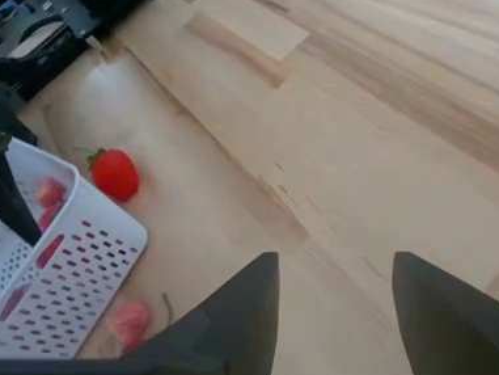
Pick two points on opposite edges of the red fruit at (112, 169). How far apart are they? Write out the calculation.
Real size ≈ 5.4 cm
Endpoints: (101, 148), (128, 201)
Size in the image = √((128 - 101)² + (201 - 148)²) = 59 px
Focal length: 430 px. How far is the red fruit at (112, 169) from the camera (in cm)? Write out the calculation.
Distance = focal length · real size / size in the image = 430 · 5.4 / 59 = 39.4 cm
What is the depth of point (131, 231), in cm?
33.7
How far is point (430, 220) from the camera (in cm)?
26.5
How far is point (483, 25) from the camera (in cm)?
32.6
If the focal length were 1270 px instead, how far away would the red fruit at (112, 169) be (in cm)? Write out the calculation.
Distance = focal length · real size / size in the image = 1270 · 5.4 / 59 = 116.2 cm
